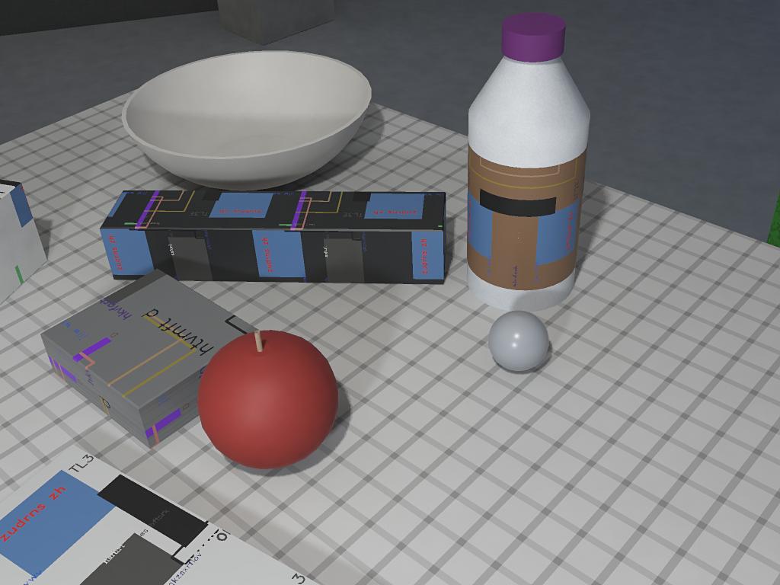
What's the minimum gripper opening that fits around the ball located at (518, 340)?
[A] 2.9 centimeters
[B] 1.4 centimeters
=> [A] 2.9 centimeters
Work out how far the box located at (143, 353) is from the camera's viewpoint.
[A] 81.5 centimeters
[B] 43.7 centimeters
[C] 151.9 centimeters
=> [B] 43.7 centimeters
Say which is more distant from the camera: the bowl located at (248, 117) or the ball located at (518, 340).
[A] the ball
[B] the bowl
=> [B] the bowl
